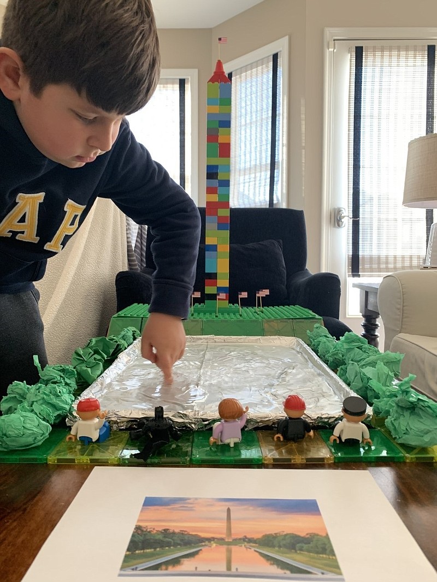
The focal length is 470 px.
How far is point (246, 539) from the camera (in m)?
0.383
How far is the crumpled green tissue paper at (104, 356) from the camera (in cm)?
88.8
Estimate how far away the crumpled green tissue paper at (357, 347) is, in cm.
87.8
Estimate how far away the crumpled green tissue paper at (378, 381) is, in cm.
71.3
